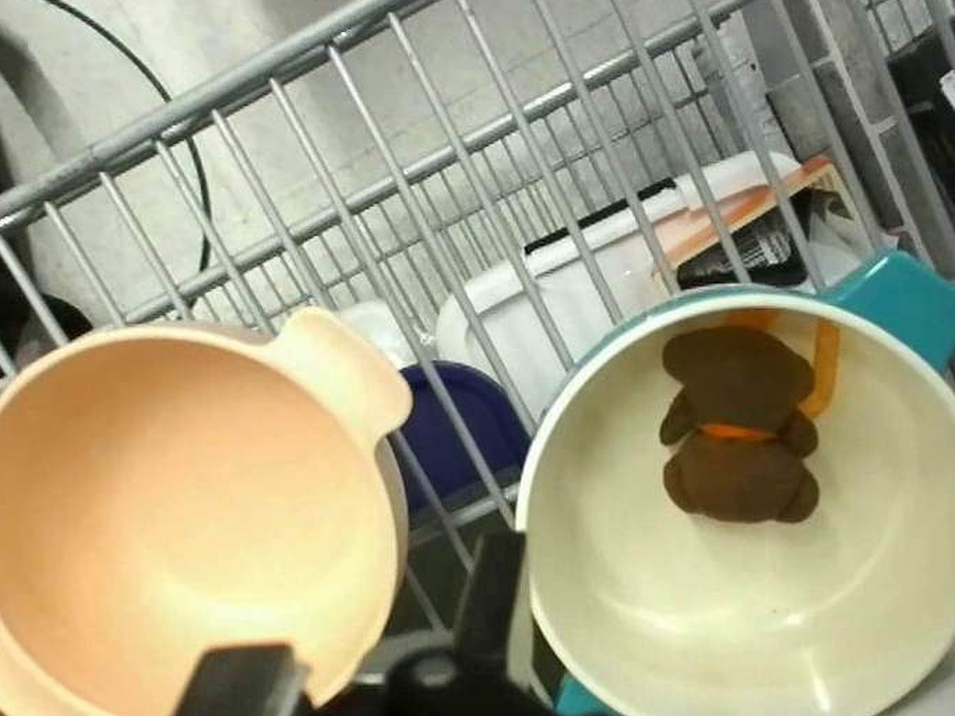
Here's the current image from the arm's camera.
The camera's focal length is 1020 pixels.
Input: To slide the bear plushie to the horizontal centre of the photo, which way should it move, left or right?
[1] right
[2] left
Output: [2] left
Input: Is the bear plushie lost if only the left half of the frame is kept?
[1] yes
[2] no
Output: [1] yes
